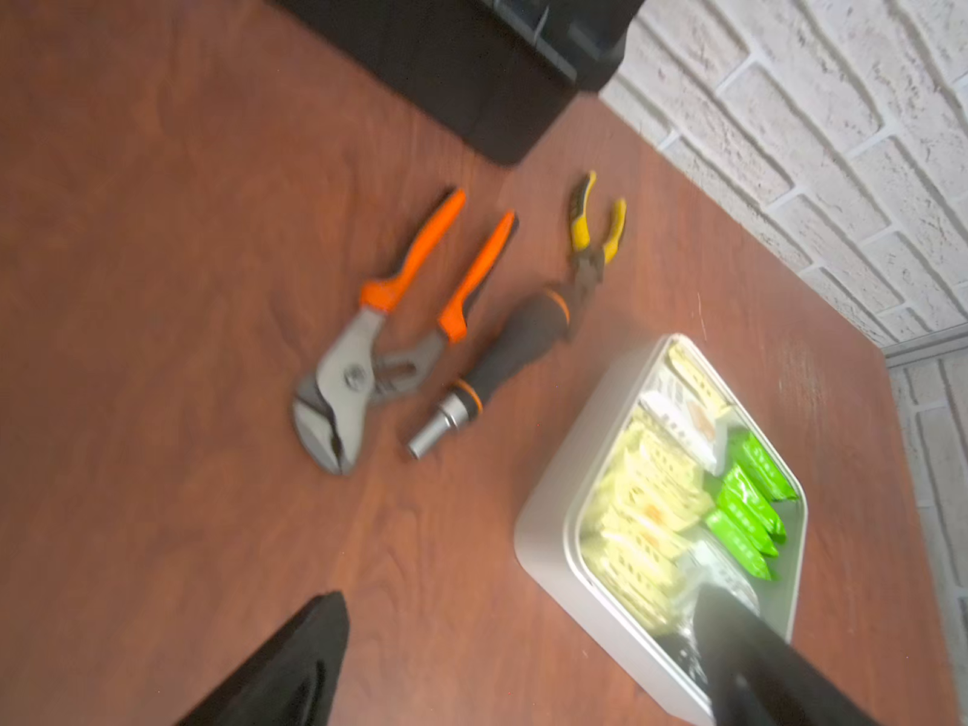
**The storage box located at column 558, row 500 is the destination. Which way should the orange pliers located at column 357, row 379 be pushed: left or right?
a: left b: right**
b

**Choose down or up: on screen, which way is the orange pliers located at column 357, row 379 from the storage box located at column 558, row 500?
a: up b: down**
a

